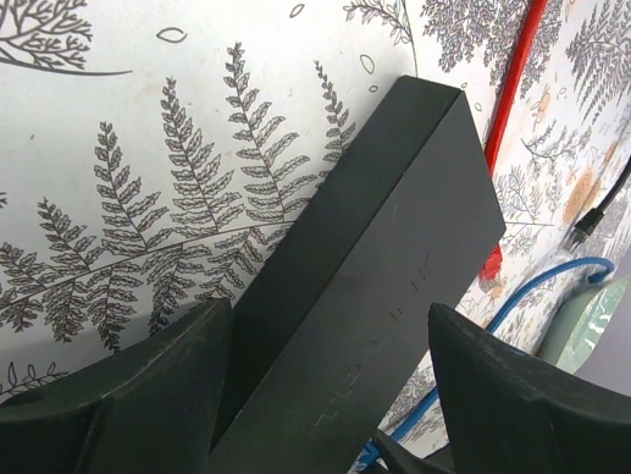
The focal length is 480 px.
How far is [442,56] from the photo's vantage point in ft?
0.590

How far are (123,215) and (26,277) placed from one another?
2.5 cm

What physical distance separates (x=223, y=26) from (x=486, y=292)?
0.260m

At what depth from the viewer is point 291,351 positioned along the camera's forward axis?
14.4cm

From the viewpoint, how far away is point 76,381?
0.083 m

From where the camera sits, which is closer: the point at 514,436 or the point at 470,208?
the point at 514,436

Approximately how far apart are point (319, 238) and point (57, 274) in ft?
0.241

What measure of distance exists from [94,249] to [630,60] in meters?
0.376

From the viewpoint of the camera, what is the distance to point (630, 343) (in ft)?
2.276

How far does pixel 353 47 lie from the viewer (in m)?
0.147

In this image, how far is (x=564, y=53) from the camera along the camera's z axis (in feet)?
0.834

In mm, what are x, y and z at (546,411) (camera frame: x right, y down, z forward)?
(33, 25, 66)

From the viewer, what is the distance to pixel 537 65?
237 mm

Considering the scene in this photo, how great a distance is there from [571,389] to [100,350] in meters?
0.112

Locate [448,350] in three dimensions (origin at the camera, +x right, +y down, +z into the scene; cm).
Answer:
(3.4, 2.9, 11.9)

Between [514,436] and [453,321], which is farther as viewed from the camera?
[453,321]

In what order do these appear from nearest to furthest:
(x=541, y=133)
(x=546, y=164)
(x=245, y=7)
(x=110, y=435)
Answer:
(x=110, y=435) → (x=245, y=7) → (x=541, y=133) → (x=546, y=164)

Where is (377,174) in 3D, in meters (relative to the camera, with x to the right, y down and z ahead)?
(0.020, -0.020, 0.153)

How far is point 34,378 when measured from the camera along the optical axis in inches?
4.62

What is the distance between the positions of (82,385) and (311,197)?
0.315 feet

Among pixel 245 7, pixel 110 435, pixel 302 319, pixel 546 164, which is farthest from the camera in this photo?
pixel 546 164

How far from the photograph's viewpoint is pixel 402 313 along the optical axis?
185mm

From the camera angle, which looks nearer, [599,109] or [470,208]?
[470,208]
